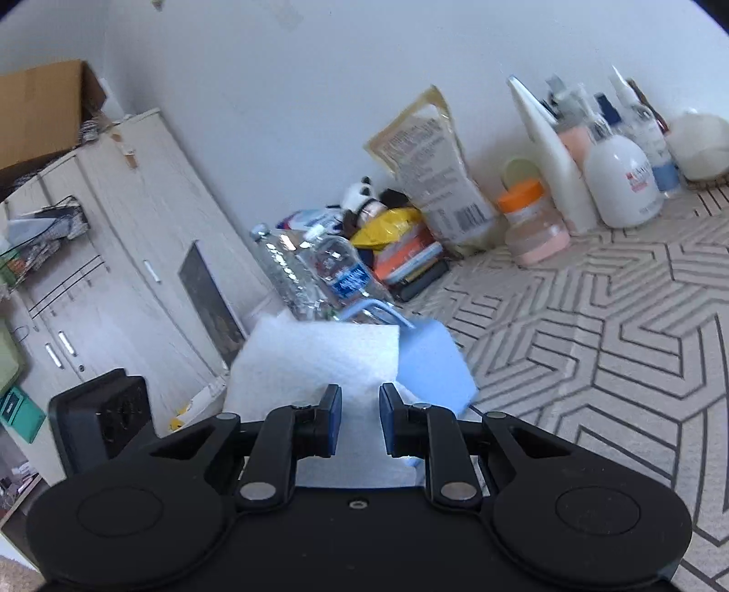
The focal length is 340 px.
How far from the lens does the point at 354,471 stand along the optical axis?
0.128 metres

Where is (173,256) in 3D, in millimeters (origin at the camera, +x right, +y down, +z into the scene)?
(-609, -202, 996)

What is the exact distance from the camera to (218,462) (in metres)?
0.068

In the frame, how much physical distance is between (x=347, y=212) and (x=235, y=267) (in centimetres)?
68.2

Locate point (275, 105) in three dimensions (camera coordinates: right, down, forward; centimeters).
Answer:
(-19.7, -51.2, 69.3)

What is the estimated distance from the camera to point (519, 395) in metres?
0.189

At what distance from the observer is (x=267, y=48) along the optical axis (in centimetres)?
59.2

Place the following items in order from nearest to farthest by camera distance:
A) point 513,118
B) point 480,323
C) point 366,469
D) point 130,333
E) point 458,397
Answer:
1. point 366,469
2. point 458,397
3. point 480,323
4. point 513,118
5. point 130,333

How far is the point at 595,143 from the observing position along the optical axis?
9.10 inches

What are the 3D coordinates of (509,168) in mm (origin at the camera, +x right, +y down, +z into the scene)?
(210, -204, 403)

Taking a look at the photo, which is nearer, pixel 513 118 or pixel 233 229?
pixel 513 118

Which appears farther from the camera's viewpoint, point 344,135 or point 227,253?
point 227,253

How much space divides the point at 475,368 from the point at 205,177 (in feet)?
3.809

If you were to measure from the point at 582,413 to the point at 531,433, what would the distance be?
4.06 inches

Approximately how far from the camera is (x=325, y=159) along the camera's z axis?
707 millimetres

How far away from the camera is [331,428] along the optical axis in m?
0.096

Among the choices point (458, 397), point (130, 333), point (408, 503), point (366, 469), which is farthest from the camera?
point (130, 333)

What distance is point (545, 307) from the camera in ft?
0.803

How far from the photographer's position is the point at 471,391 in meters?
0.212

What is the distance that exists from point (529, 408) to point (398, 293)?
30.7 cm

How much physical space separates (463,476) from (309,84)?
0.769 m

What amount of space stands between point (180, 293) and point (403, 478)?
1.059 m

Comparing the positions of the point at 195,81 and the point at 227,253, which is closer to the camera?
the point at 195,81
